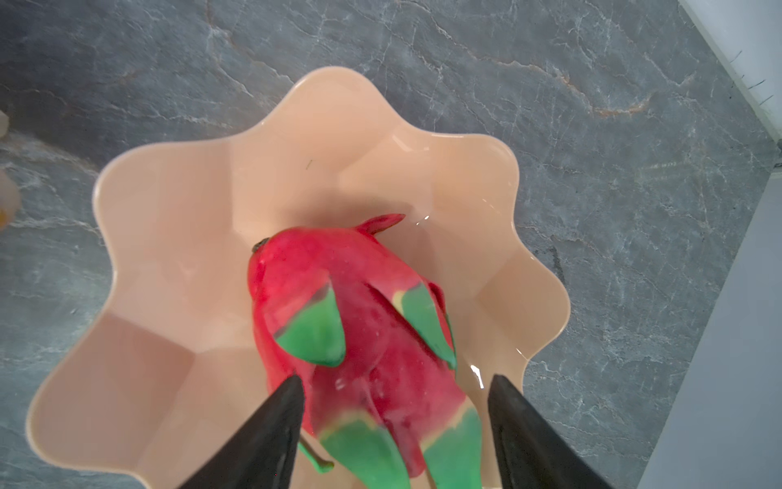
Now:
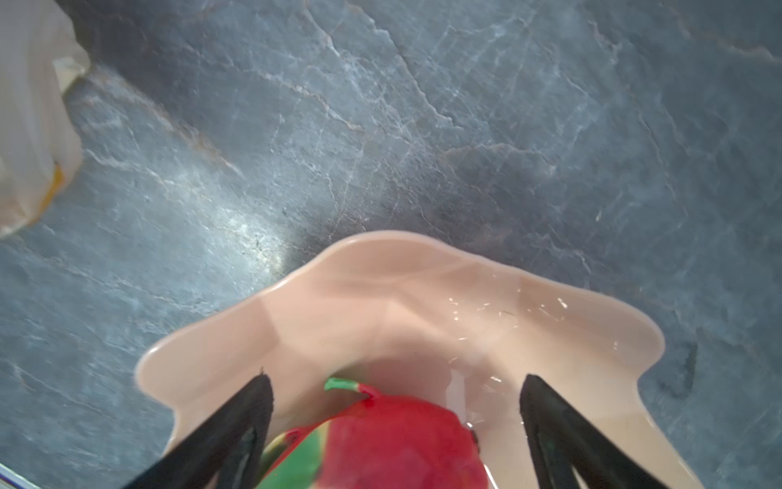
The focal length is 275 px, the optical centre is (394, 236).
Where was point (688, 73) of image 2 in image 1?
[484, 78]
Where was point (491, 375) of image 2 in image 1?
hidden
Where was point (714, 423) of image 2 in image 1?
[587, 301]
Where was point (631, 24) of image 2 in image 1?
[443, 55]
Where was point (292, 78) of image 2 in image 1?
[216, 117]
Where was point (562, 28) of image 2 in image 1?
[404, 61]
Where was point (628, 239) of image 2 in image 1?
hidden
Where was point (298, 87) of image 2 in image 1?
[223, 124]
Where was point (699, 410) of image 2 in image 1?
[575, 295]
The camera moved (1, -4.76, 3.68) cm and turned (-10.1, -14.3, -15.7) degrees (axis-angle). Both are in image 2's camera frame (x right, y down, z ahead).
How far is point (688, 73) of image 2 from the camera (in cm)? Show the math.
Match in image 1: (484, 78)
Lens distortion: small, but non-square pixels can throw off triangulation
Estimated depth ≈ 13.7 cm
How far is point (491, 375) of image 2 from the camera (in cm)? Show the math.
Match in image 1: hidden, so can't triangulate
Estimated depth ≈ 16.7 cm
